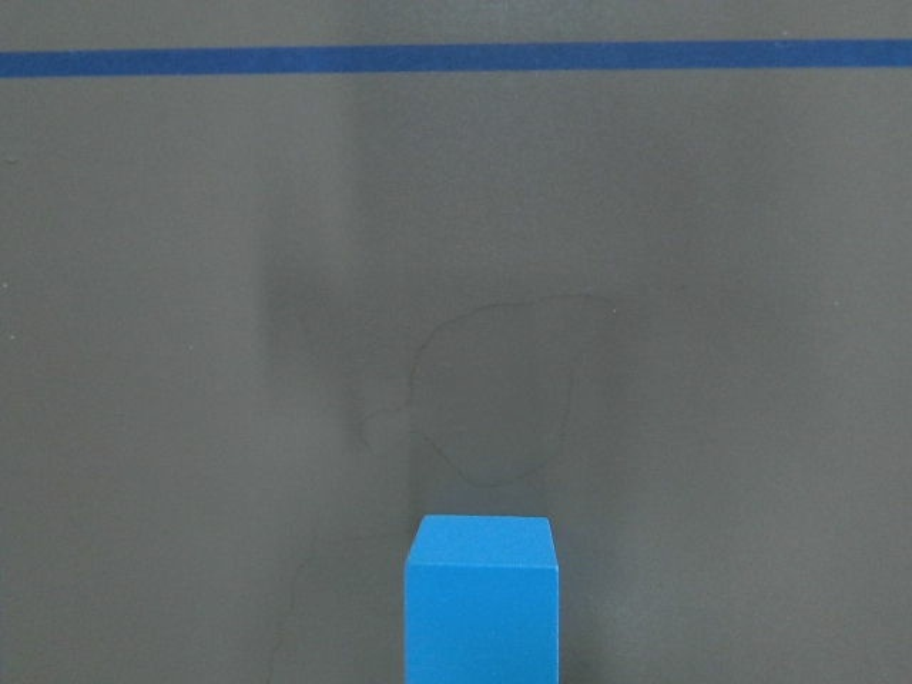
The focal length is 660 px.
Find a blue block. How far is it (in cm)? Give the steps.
Location: (479, 573)
Edges: (405, 599), (557, 599)
Size in pixels = 557 − 405 = 152 px
Physical size ≈ 4.8 cm
Distance from the camera = focal length × physical size ÷ size in pixels = 660 × 4.8 ÷ 152 = 20.8 cm
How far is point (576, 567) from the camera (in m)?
0.255
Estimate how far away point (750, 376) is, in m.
0.247
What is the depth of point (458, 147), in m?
0.250
